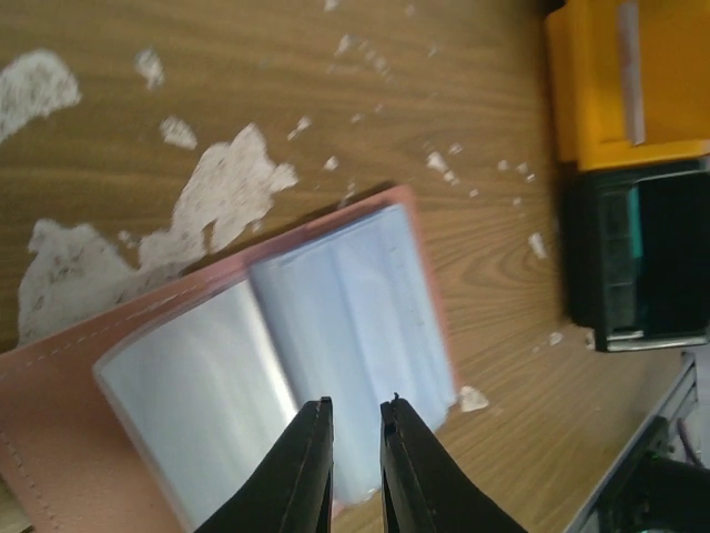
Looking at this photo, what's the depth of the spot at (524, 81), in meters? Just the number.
0.279
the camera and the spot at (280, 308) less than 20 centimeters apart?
yes
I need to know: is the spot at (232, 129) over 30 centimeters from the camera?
no
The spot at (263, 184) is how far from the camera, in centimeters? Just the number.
14.7
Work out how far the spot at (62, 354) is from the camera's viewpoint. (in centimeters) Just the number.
10.7
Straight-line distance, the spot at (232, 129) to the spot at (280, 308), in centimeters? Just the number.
5.9
